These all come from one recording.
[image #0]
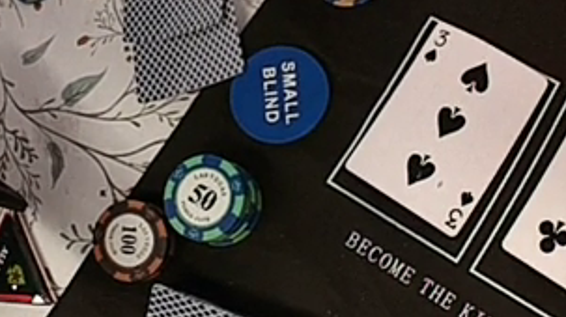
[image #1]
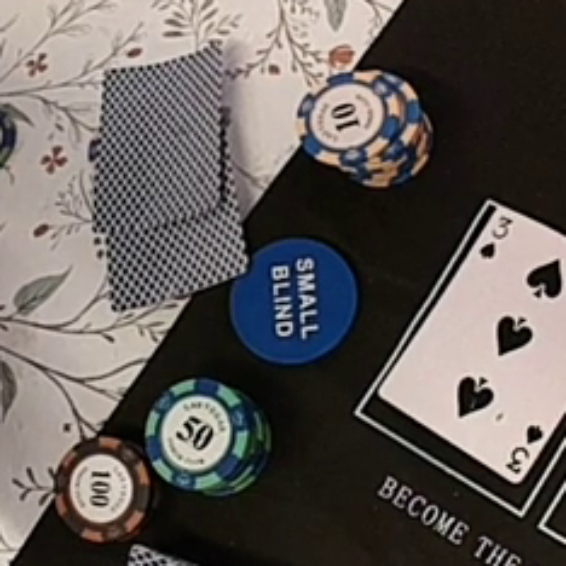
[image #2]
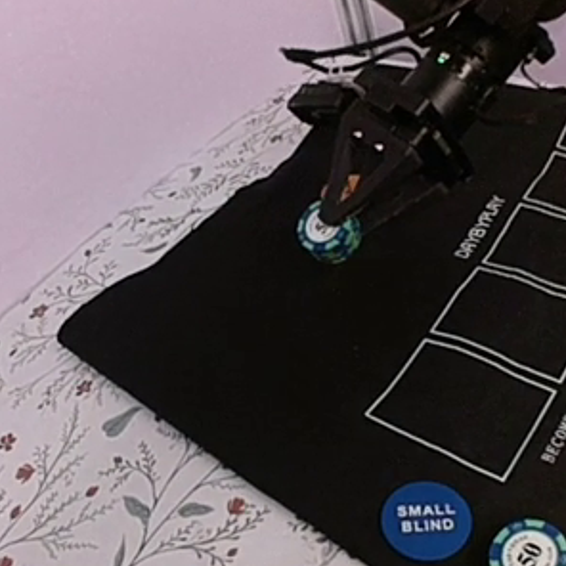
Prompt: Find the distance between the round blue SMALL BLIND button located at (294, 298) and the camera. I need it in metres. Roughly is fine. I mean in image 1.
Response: I'd say 0.31 meters.

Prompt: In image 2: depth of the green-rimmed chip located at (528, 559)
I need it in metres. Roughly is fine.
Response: The camera is 0.29 meters from the green-rimmed chip located at (528, 559).

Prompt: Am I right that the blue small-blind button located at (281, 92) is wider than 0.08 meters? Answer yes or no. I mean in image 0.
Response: No

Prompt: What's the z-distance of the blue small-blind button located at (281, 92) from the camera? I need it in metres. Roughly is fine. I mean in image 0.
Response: Close to 0.31 meters.

